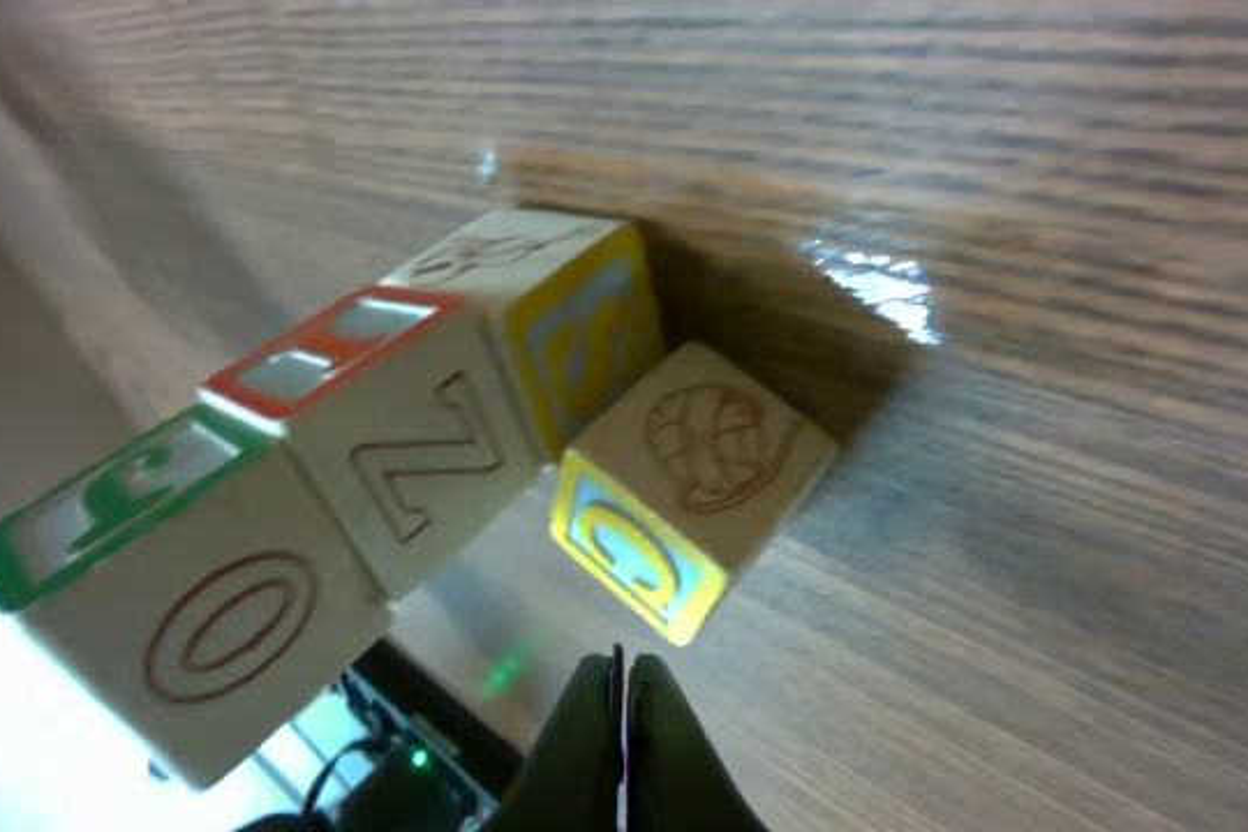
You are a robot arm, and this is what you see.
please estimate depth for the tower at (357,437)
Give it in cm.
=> roughly 9 centimetres
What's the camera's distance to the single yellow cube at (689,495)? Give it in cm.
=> roughly 10 centimetres
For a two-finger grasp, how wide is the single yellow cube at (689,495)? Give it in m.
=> roughly 0.03 metres
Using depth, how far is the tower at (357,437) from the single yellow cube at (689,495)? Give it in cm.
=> roughly 4 centimetres
